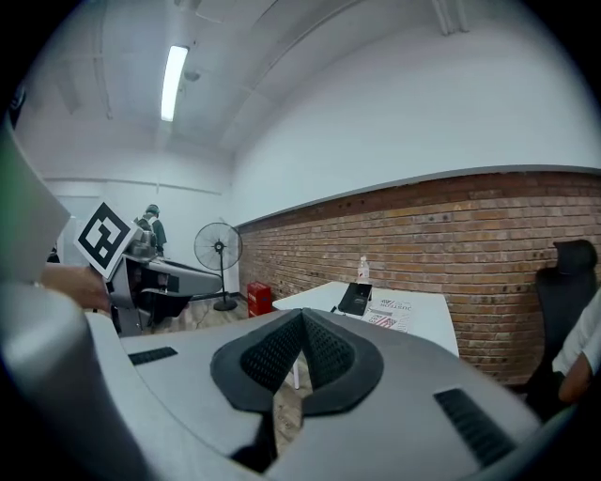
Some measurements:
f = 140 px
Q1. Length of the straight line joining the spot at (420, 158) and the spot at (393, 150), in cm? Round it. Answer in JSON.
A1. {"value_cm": 17}

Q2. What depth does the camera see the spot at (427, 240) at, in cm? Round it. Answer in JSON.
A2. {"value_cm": 69}

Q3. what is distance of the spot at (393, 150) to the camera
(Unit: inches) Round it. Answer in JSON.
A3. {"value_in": 28}

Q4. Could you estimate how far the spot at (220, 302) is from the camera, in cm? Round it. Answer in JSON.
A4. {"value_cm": 229}

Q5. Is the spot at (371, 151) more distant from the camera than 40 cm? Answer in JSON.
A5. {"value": true}

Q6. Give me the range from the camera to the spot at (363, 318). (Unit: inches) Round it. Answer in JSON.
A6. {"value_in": 18}

